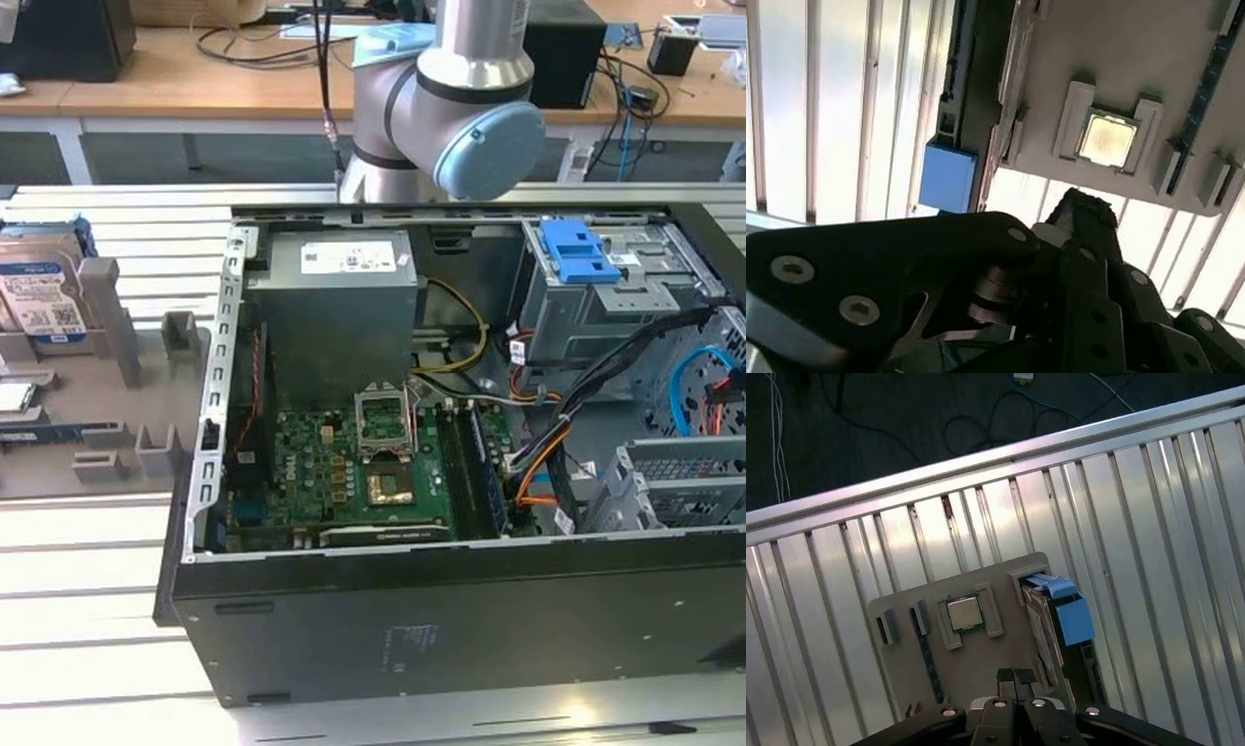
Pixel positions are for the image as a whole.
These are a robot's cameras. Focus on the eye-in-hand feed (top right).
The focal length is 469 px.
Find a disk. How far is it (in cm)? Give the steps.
Pixel: (951, 174)
Edges: (922, 174), (972, 184)
Span in pixels = √((972 − 922)² + (184 − 174)²) = 51 px
Real span ≈ 2.1 cm
Distance = focal length × real span / span in pixels = 469 × 2.1 / 51 = 19.3 cm
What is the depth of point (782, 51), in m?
0.319
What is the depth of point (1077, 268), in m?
0.117
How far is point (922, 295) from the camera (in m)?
0.099
